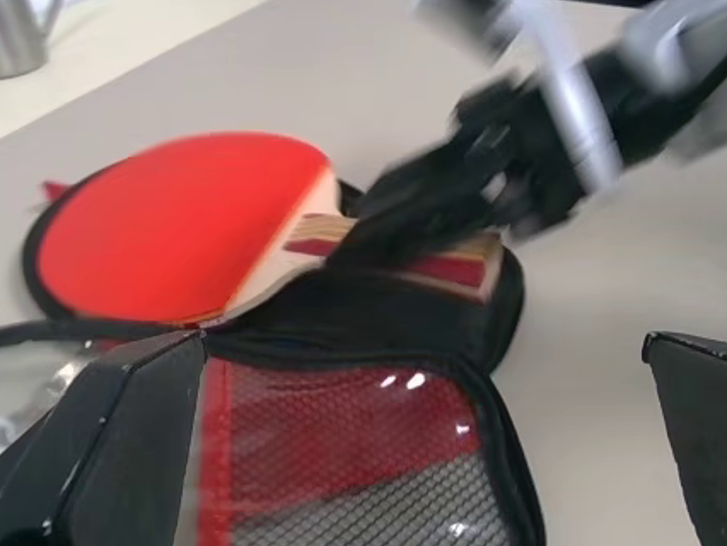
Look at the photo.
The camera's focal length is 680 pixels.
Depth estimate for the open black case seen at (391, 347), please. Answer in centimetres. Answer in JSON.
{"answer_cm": 29.7}
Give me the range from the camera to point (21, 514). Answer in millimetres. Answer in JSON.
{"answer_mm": 59}
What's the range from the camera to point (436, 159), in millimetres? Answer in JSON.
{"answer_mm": 269}
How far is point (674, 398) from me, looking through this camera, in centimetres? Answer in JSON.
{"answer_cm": 9.5}
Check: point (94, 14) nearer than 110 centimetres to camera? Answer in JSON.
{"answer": true}
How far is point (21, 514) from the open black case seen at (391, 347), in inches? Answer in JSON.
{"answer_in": 9.5}
